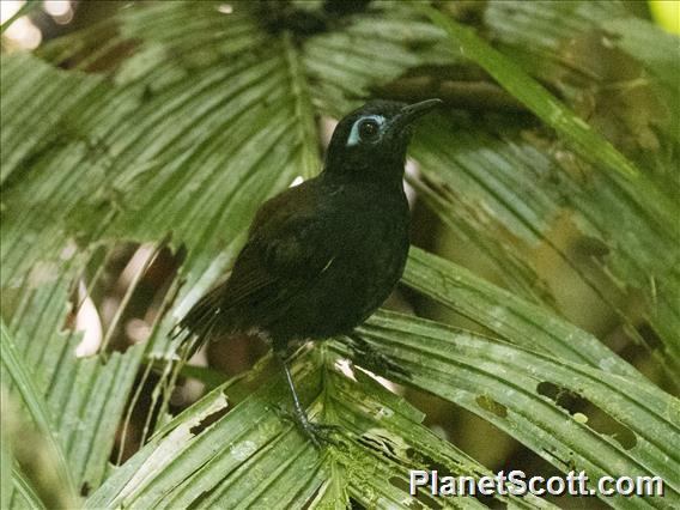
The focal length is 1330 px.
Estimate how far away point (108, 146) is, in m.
0.721
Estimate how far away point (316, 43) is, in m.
0.796
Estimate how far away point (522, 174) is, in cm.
68.5
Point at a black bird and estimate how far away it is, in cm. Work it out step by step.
Position in the image: (322, 246)
Edges: (193, 348), (430, 99)
Size in the image = sqrt((430 - 193)^2 + (348 - 99)^2) = 344 px
True size ≈ 15.5 cm
Depth = focal length * true size / size in the image = 1330 * 15.5 / 344 = 59.9 cm
